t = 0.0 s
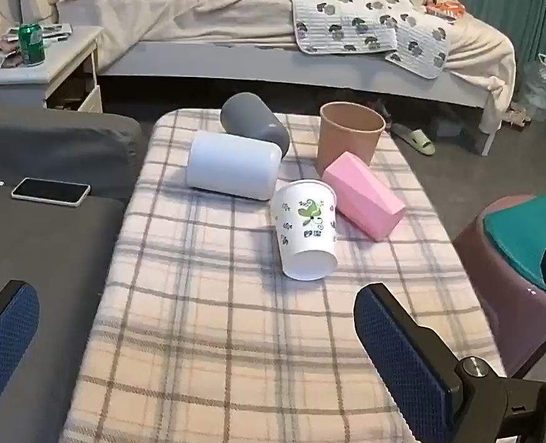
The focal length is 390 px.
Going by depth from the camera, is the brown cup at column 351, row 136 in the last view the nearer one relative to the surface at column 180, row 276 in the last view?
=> No
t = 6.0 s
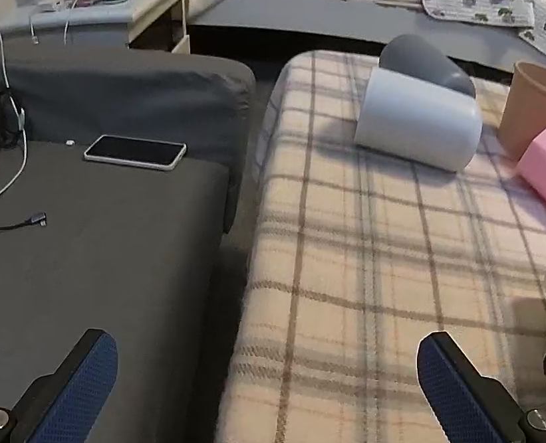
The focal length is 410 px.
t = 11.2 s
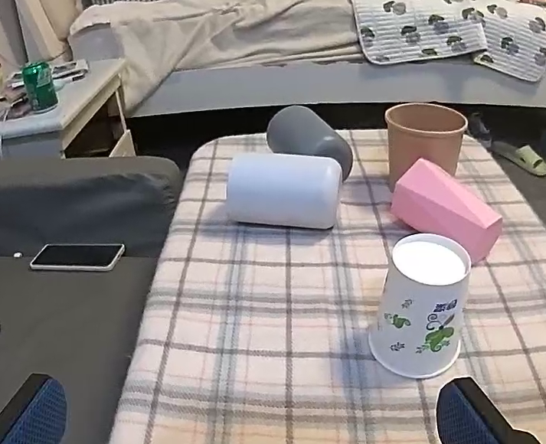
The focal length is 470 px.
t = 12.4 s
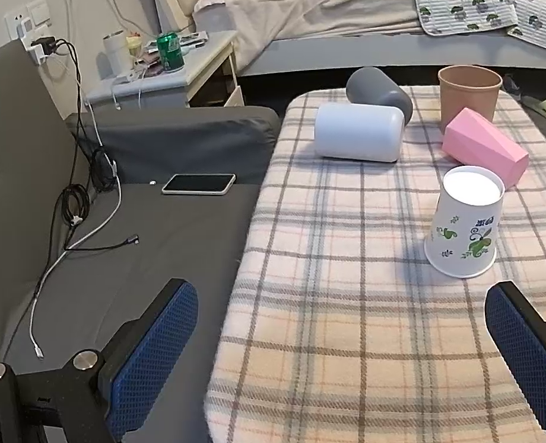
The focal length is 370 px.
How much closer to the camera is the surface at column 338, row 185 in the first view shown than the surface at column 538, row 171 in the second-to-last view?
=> 1059 millimetres
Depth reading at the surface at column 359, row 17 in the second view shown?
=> 1153 millimetres
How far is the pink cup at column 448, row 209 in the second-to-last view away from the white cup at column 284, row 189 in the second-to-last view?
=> 149 millimetres
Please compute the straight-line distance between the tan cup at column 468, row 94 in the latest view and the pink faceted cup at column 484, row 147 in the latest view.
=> 82 millimetres
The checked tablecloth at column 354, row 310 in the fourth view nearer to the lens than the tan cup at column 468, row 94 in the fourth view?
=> Yes
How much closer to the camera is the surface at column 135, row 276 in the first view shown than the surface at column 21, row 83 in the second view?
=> 240 millimetres
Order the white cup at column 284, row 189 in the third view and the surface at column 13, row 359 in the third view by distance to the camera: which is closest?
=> The white cup at column 284, row 189 in the third view
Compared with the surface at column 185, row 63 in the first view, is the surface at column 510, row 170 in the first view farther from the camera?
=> Yes
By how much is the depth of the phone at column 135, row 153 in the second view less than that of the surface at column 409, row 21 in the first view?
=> 663 millimetres
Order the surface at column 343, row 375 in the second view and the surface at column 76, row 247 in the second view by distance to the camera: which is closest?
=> The surface at column 343, row 375 in the second view
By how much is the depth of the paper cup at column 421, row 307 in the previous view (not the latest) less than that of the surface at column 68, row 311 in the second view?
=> 150 millimetres
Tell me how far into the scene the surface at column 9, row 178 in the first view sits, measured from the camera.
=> 686 millimetres
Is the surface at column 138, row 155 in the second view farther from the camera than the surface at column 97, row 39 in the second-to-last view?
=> No
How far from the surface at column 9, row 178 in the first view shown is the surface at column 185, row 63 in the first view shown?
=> 824 millimetres
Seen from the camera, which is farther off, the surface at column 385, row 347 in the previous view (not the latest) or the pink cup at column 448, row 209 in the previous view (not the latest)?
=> The pink cup at column 448, row 209 in the previous view (not the latest)
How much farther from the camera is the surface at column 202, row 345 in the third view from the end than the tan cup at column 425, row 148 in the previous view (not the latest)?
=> 98 millimetres
